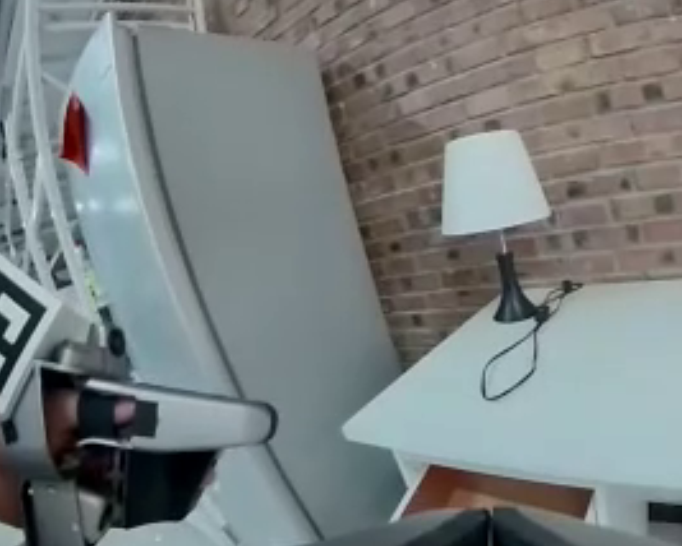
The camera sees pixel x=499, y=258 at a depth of 72.6 centimetres.
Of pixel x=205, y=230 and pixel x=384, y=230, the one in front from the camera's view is pixel x=205, y=230.
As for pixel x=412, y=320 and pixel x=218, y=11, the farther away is pixel x=218, y=11.
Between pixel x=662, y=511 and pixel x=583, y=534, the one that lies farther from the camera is pixel x=662, y=511.
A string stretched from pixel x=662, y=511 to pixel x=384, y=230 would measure 116.7 centimetres.
